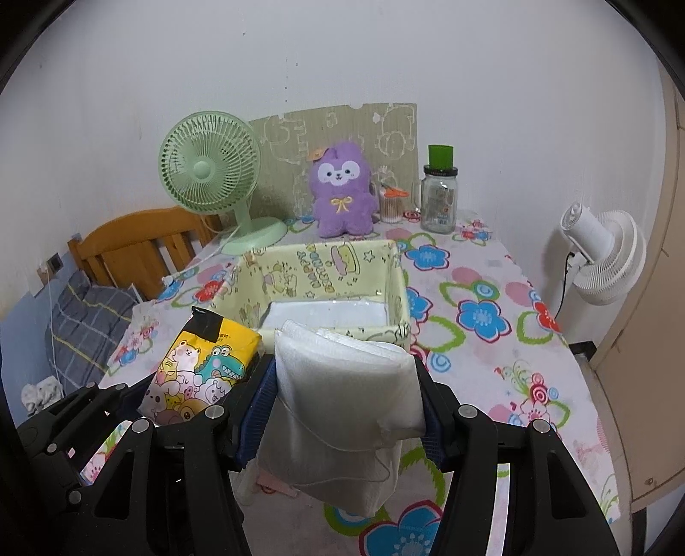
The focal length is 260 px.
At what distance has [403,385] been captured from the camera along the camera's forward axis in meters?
0.08

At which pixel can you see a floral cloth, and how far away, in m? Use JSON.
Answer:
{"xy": [492, 342], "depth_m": 0.288}

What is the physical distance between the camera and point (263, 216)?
2.275 feet

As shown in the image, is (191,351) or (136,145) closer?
(191,351)

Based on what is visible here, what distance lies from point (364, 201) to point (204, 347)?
0.47m

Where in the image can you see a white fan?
[608,252]

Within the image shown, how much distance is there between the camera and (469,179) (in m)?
0.57

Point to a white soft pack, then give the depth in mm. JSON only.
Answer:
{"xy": [343, 394], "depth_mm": 84}

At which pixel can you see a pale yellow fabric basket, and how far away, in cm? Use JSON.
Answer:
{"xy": [398, 300], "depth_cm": 23.4}

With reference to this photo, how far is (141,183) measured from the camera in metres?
0.62

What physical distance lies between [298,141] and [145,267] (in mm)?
726

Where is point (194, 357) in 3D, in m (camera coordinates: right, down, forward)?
(-0.078, 0.034, 0.123)

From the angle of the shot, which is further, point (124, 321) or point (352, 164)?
point (124, 321)

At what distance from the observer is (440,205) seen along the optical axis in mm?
486

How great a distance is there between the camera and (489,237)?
50.1 centimetres

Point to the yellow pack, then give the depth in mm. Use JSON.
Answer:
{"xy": [201, 368], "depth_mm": 120}

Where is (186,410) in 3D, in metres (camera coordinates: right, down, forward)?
(-0.077, 0.058, 0.106)

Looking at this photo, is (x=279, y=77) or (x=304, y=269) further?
(x=279, y=77)

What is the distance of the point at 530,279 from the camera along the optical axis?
716 mm

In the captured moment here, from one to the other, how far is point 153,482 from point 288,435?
5.9 cm

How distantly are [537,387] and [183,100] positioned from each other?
940 mm

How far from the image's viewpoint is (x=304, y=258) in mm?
333
